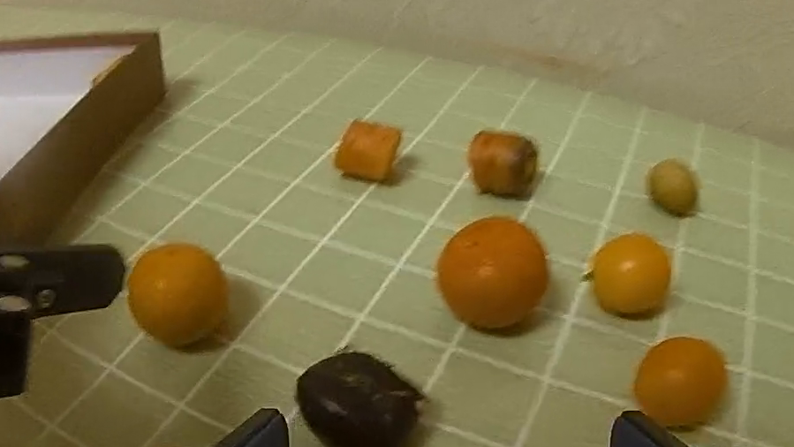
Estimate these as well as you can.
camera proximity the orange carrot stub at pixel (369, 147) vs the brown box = orange carrot stub
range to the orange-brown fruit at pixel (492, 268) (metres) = 0.240
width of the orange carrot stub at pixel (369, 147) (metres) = 0.030
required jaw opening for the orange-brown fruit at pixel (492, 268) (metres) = 0.042
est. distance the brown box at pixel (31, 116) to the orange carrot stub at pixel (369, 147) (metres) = 0.260
